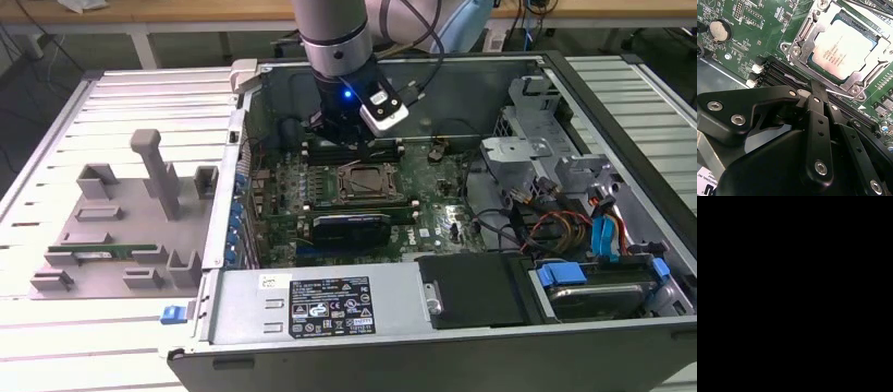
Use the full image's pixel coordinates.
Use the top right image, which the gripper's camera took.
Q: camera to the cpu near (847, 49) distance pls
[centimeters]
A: It's 14.0cm away.
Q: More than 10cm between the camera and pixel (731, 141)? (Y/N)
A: N.
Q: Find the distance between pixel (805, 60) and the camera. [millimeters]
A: I'd estimate 157mm.
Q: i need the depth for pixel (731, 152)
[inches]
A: Somewhere near 2.8in.
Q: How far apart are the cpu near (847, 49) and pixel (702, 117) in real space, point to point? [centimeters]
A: 12.2cm or so.
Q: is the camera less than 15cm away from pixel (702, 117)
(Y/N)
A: Y.
